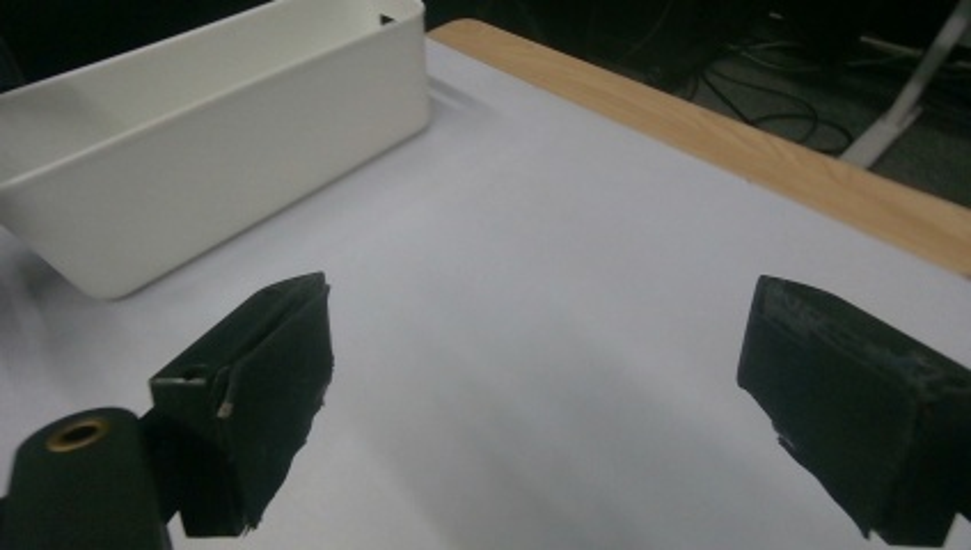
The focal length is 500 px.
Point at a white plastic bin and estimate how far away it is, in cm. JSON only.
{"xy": [177, 138], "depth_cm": 26.8}
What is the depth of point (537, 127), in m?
0.41
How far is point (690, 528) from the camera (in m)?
0.21
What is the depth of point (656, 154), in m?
0.38
